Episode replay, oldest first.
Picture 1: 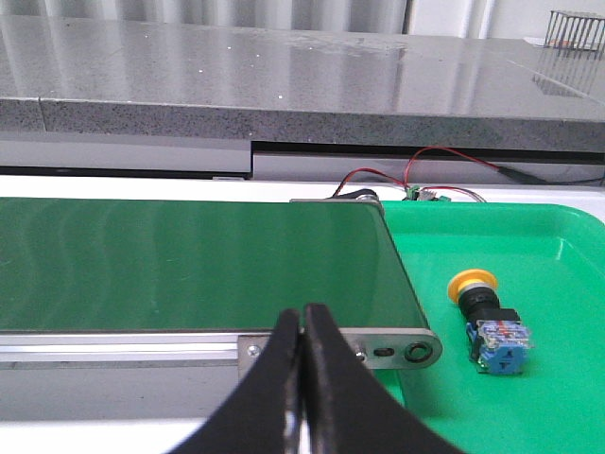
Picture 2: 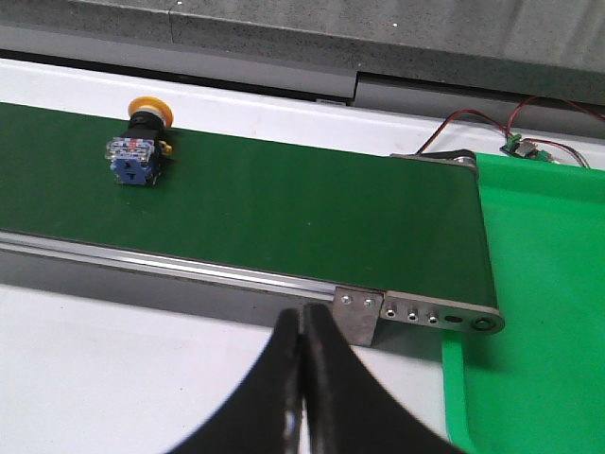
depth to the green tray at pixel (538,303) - 38.7 cm
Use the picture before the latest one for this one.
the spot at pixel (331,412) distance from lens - 7.1 cm
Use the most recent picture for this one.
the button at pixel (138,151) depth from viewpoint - 35.6 cm
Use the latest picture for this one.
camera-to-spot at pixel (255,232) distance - 35.0 cm
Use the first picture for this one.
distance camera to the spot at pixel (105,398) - 28.1 cm
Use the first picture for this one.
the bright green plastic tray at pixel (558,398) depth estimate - 30.0 cm
